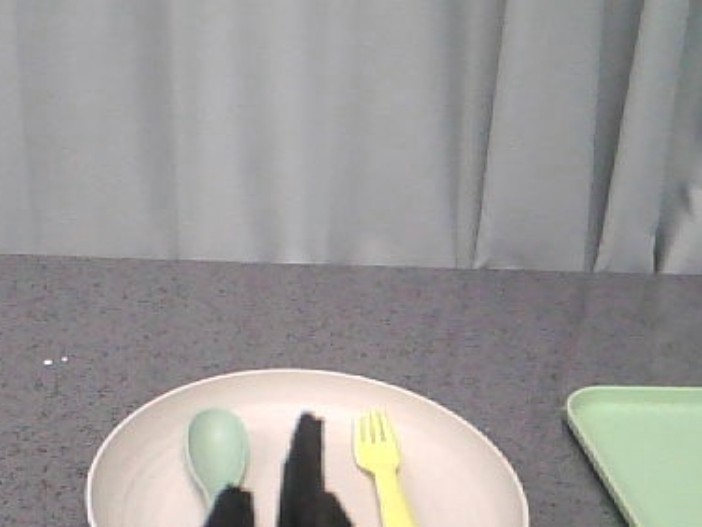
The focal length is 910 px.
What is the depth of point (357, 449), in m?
0.531
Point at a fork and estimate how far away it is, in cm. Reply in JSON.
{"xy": [374, 443], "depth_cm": 53.3}
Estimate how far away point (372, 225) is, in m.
0.777
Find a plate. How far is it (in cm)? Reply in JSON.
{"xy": [146, 511], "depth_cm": 47.9}
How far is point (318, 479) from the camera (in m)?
0.117
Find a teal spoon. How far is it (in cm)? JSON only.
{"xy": [217, 440], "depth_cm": 51.2}
